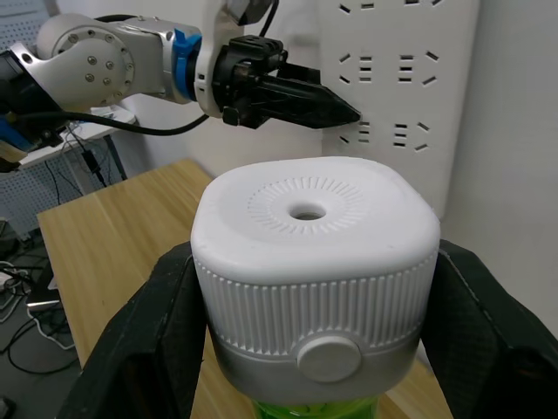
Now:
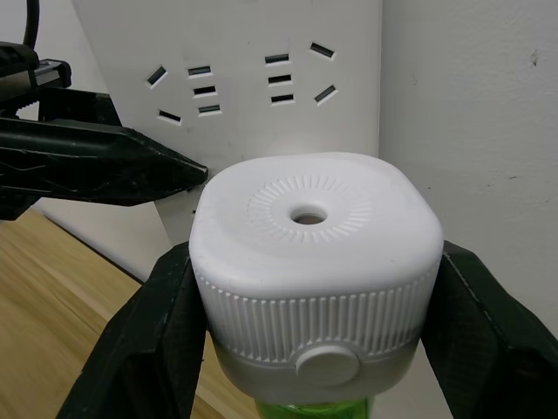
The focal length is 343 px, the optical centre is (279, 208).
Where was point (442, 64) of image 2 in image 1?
[516, 56]
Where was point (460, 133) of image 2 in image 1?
[524, 104]
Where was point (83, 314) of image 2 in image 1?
hidden
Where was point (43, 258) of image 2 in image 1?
[195, 192]
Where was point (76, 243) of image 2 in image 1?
hidden
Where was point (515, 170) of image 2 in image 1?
out of view
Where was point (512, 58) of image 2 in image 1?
out of view
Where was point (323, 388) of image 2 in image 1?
on the gripper
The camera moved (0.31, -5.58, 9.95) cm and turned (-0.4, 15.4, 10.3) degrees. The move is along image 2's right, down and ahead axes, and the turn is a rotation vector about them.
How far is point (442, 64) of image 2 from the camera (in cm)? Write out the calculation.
Same point in image 1: (516, 56)
Lens distortion: small
Corrected for the turn = (516, 56) rotated by (0.4, -15.4, -10.3) degrees = (374, 44)
Shift in x = 374 − 442 = -68 px
Pixels from centre = 374 − 279 = 95 px
Depth = (focal length × move right − pixels from centre × move ahead) / shift = (343 × 0.31 − 95 × 9.95) / (-68) = (106.33 − 945.25) / (-68) = -838.92 / (-68) = 12.3 cm
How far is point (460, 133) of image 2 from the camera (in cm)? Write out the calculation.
Same point in image 1: (524, 104)
Lens distortion: small
Corrected for the turn = (524, 104) rotated by (0.4, -15.4, -10.3) degrees = (387, 86)
Shift in x = 387 − 460 = -73 px
Pixels from centre = 387 − 279 = 108 px
Depth = (focal length × move right − pixels from centre × move ahead) / shift = (343 × 0.31 − 108 × 9.95) / (-73) = (106.33 − 1074.6) / (-73) = -968.27 / (-73) = 13.3 cm
